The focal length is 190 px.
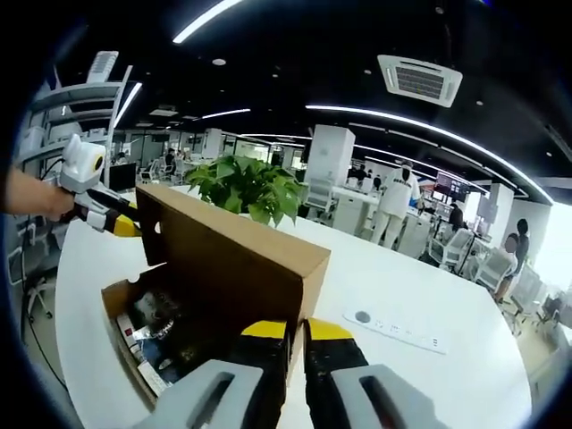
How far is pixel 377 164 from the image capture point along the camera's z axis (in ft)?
18.456

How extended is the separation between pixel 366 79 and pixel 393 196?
198.2 centimetres

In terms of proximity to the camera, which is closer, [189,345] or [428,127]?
[189,345]

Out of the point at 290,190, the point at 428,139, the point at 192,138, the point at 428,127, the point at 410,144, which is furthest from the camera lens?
the point at 192,138

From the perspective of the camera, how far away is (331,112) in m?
4.143

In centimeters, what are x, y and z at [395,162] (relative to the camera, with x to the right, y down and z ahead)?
(332.9, -227.1, 535.3)

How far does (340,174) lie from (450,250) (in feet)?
12.459

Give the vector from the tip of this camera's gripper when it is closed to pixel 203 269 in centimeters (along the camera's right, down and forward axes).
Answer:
(-11.5, -1.1, 6.4)

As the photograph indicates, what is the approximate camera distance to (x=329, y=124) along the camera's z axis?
5004mm

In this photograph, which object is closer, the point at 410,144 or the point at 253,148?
the point at 410,144

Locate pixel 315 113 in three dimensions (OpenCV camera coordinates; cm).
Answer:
(57.1, -322.7, 449.0)

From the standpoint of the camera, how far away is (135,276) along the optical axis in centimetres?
34.0

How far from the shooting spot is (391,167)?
5.456 meters

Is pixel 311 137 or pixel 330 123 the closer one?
pixel 330 123

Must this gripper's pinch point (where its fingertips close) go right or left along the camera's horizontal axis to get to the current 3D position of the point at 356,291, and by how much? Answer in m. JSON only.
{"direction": "right", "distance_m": 0.161}

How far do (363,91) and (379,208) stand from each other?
2212 millimetres

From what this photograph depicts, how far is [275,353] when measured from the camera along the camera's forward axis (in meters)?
0.067

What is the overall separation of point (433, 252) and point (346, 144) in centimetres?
400.0

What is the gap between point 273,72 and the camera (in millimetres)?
2486

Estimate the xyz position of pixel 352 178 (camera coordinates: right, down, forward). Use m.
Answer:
(1.700, -1.549, 5.278)

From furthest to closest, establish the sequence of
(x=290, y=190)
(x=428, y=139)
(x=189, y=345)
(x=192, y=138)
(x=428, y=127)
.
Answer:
(x=192, y=138), (x=428, y=139), (x=428, y=127), (x=290, y=190), (x=189, y=345)

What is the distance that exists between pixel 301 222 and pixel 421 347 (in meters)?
0.816

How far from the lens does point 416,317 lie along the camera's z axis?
0.402 m

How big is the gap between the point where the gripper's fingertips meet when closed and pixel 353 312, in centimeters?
34.2

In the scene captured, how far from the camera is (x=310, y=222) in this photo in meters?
1.062

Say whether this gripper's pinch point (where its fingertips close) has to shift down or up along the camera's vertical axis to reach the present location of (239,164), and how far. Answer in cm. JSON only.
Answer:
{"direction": "up", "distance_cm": 22.5}

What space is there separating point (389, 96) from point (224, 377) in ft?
12.565
